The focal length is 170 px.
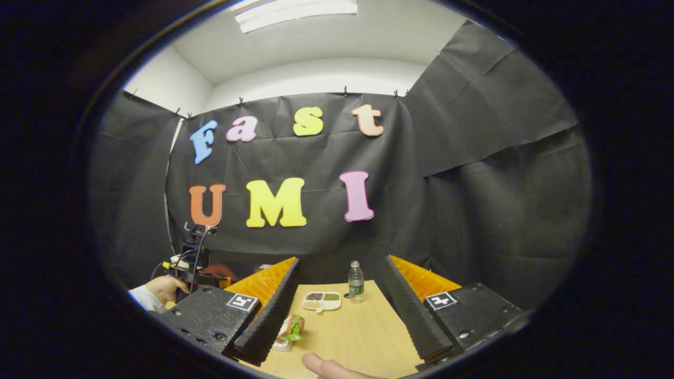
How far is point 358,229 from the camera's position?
2.931ft

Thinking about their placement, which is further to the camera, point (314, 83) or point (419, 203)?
point (314, 83)

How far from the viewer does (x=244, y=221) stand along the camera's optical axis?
852 mm

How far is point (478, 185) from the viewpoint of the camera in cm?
53.6

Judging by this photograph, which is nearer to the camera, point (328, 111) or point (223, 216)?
point (223, 216)

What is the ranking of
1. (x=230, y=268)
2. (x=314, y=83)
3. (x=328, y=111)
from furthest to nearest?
(x=314, y=83) > (x=328, y=111) > (x=230, y=268)

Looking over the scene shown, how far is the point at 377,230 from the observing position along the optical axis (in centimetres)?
90.7

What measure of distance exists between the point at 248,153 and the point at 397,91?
4.095 ft

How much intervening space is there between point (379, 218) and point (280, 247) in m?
0.57

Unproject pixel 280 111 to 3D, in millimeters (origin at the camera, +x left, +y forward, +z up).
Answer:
(388, 967, 619)

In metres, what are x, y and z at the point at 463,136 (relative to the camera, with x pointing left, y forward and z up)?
(-0.564, 0.578, 0.294)

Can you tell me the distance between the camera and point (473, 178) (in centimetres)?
56.5

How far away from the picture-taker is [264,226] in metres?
0.86

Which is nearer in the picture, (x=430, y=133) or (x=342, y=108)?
(x=430, y=133)

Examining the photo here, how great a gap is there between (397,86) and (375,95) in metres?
0.40

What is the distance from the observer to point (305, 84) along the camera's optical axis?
1212mm

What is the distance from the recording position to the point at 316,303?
535mm

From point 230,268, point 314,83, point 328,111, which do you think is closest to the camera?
point 230,268

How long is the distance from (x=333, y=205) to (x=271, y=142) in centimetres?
56.7

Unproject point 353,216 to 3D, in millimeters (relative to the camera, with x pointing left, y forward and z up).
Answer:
(-76, 896, -141)

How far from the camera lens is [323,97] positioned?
1.01m

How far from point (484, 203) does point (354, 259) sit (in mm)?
720

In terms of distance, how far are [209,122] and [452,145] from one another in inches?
61.76
